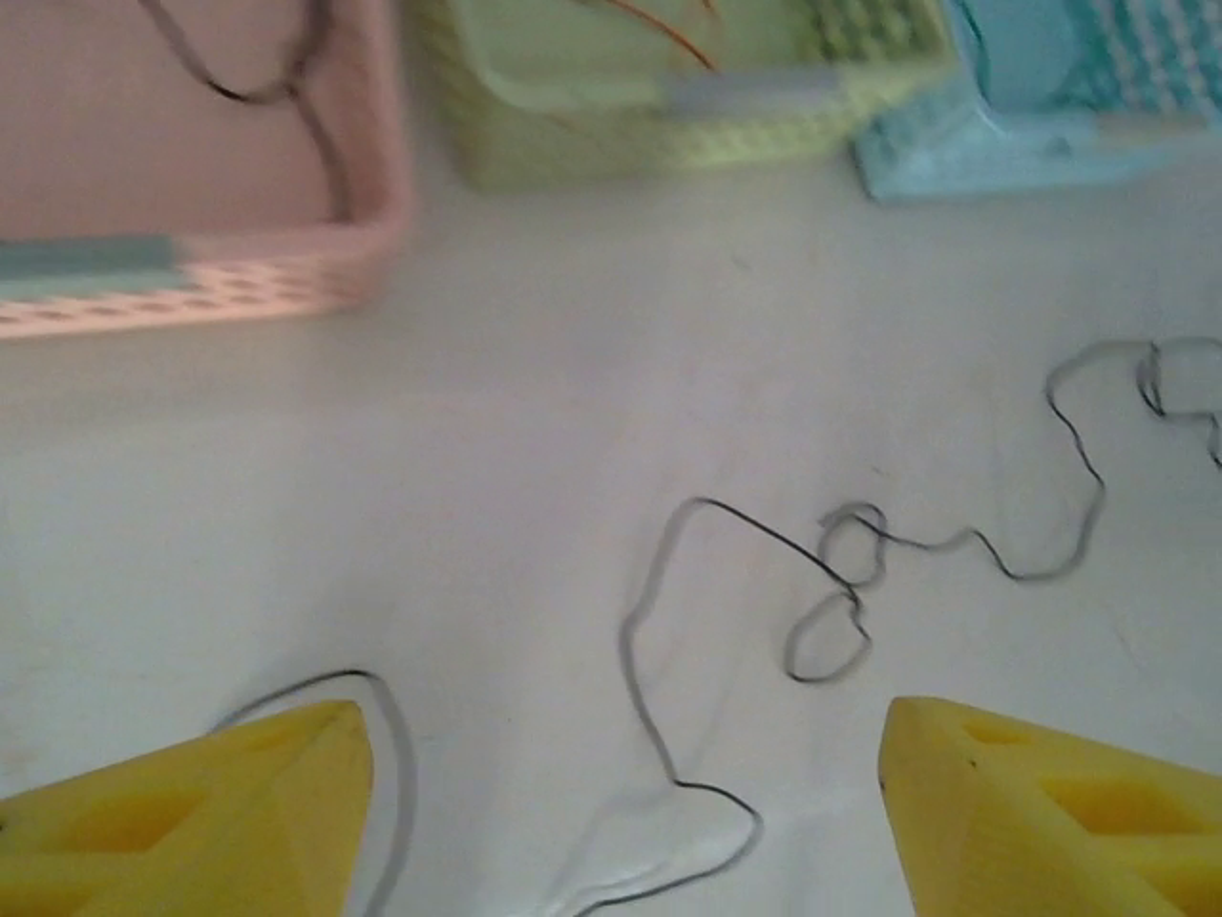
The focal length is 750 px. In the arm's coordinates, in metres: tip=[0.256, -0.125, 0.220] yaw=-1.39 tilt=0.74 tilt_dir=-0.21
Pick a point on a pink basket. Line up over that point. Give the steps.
Pink basket: at (121, 148)
Going straight down, the gripper lands at: (446, 669)
Error right in the image ≈ -0.128 m
Error up in the image ≈ 0.188 m
Image right, in the arm's axes = (cos(yaw), sin(yaw)) = (cos(-1.39), sin(-1.39)) = (0.180, -0.984)
Image up, in the arm's axes = (-sin(yaw), cos(yaw)) = (0.984, 0.180)
Move = error right · image right + error up · image up = -0.128 · (0.180, -0.984) + 0.188 · (0.984, 0.180) = (0.162, 0.160) m
Target = tip + move = (0.256, -0.125) + (0.162, 0.160) = (0.418, 0.035) m
Length of the move = √(0.162² + 0.160²) = 0.228 m
Lined up to begin with (within 0.02 m)? 0.228 ≥ 0.02, so no
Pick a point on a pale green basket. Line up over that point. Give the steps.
Pale green basket: at (562, 90)
Going straight down, the gripper lands at: (446, 669)
Error right in the image ≈ 0.020 m
Error up in the image ≈ 0.188 m
Image right, in the arm's axes = (cos(yaw), sin(yaw)) = (cos(-1.39), sin(-1.39)) = (0.180, -0.984)
Image up, in the arm's axes = (-sin(yaw), cos(yaw)) = (0.984, 0.180)
Move = error right · image right + error up · image up = 0.020 · (0.180, -0.984) + 0.188 · (0.984, 0.180) = (0.189, 0.014) m
Target = tip + move = (0.256, -0.125) + (0.189, 0.014) = (0.445, -0.111) m
Length of the move = √(0.189² + 0.014²) = 0.190 m
Lined up to begin with (within 0.02 m)? 0.190 ≥ 0.02, so no
